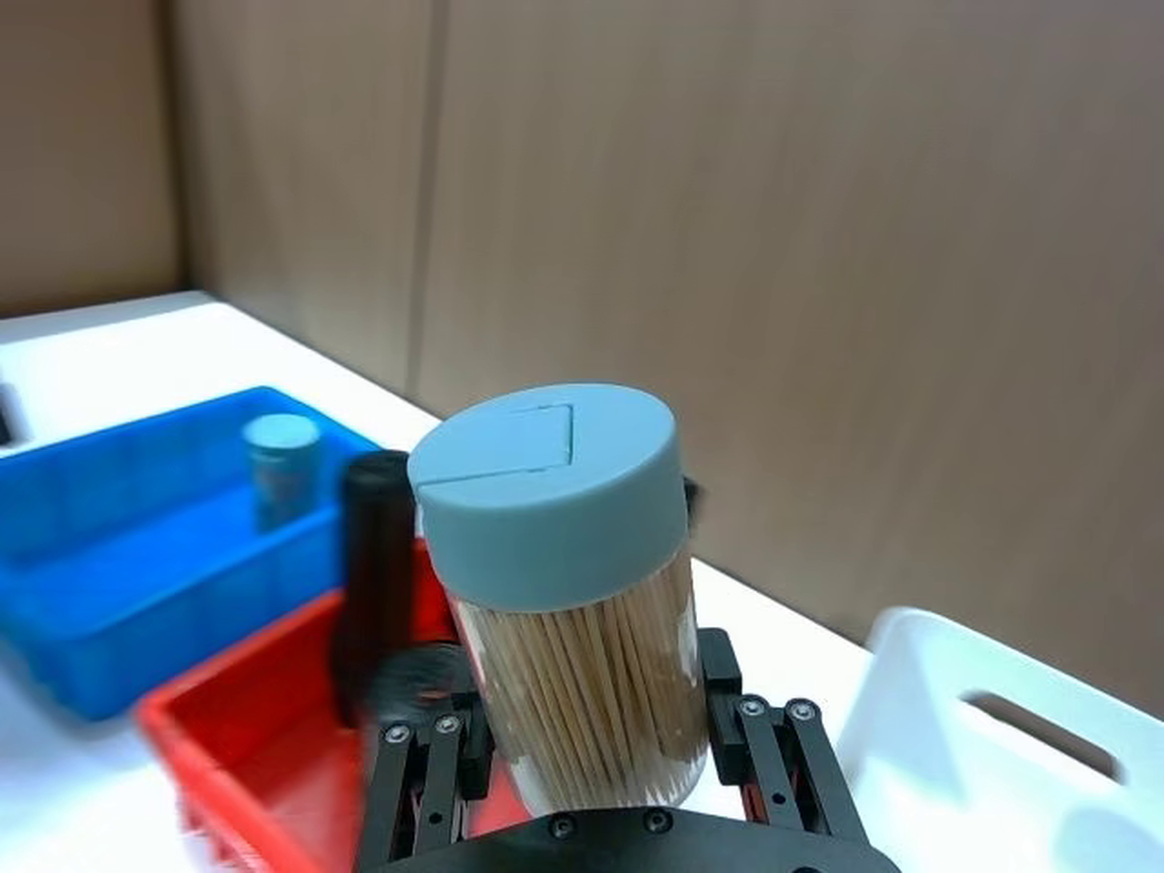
width of the grey-blue lid near (548, 490) = 4.2 cm
the blue box near (139, 564) range from camera = 48.8 cm
the grey-blue lid near (548, 490)–the blue box near (139, 564) distance = 49.2 cm
